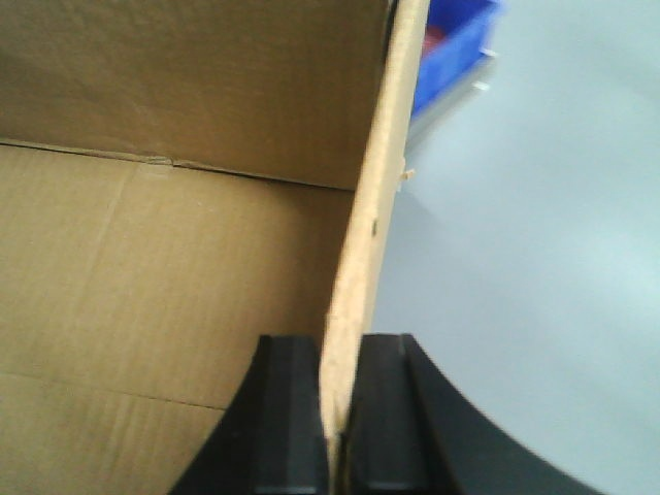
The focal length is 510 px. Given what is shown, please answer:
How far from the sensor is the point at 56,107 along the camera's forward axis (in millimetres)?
304

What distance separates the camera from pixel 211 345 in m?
0.295

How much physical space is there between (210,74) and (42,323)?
180 millimetres

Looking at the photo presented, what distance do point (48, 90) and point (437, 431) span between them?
29.9 cm

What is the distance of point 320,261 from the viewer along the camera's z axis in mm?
315

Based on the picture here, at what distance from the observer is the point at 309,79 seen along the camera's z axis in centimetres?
24.7

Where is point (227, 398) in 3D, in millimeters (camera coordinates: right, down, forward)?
(-56, 93, 282)

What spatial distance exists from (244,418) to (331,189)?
0.864 ft

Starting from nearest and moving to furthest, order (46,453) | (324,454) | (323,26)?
1. (324,454)
2. (323,26)
3. (46,453)

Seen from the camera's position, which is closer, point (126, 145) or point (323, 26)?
point (323, 26)

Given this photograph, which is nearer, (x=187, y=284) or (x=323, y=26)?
(x=323, y=26)

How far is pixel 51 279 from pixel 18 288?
0.020 metres

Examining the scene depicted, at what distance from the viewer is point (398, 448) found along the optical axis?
76 mm

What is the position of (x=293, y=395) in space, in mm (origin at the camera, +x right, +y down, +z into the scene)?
(-6, 27, 84)

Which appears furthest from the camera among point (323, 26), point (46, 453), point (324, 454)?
point (46, 453)

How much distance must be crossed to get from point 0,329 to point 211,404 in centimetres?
13.7

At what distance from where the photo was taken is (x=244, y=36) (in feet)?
0.755

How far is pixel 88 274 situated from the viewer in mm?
316

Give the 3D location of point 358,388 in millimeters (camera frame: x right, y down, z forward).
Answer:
(5, 28, 90)

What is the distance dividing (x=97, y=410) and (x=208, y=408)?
6.2 cm

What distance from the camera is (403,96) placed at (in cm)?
15.3

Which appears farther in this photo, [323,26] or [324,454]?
[323,26]

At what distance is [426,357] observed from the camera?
0.318 ft
